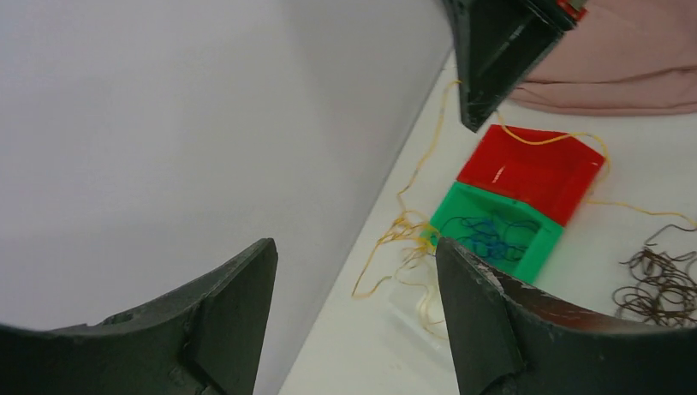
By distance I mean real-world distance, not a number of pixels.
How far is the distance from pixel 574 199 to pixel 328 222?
19.47 inches

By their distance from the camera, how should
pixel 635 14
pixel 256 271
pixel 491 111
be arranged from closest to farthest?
pixel 256 271 < pixel 491 111 < pixel 635 14

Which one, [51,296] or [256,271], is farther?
[51,296]

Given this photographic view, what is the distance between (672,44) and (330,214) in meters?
0.67

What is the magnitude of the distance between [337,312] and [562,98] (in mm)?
593

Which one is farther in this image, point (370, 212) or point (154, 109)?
point (370, 212)

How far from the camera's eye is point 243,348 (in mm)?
106

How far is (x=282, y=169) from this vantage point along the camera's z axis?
764mm

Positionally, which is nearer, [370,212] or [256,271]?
[256,271]

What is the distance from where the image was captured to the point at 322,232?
2.740 ft

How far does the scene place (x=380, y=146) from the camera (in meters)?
0.90

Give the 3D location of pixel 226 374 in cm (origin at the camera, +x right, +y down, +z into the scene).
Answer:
(-3.0, 4.4, 9.3)

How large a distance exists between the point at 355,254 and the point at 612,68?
591 millimetres

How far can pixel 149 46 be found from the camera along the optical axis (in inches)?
24.10

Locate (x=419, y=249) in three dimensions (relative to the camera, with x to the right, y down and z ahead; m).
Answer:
(0.138, 0.101, 0.711)

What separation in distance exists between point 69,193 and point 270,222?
0.33 meters

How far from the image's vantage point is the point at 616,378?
0.159 feet

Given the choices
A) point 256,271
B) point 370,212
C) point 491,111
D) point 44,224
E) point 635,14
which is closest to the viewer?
point 256,271

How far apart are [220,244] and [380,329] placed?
34.0cm

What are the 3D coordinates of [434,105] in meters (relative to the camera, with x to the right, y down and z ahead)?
(0.211, -0.224, 0.901)

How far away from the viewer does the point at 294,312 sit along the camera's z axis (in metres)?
0.81

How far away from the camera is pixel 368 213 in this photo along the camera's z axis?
876 mm

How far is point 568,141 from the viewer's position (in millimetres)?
527
